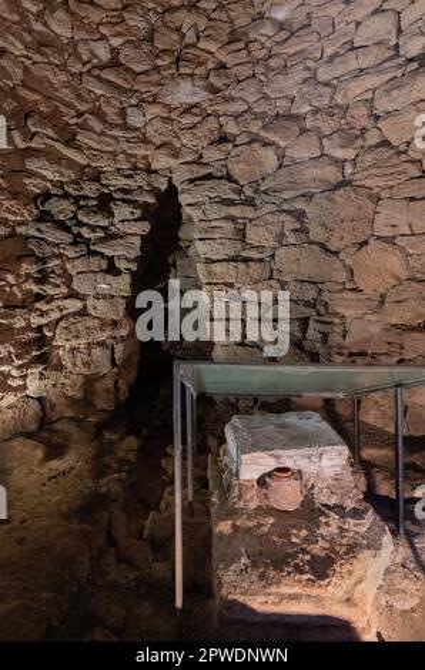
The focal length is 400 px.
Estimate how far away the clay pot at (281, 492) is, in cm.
178.1
